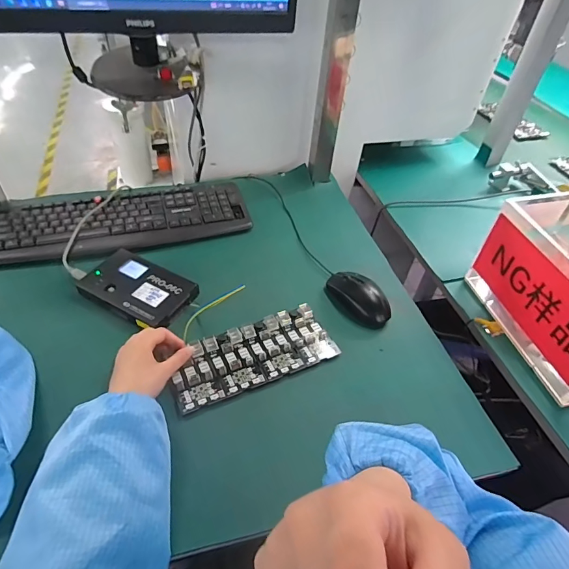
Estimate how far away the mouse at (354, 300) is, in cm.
62.5
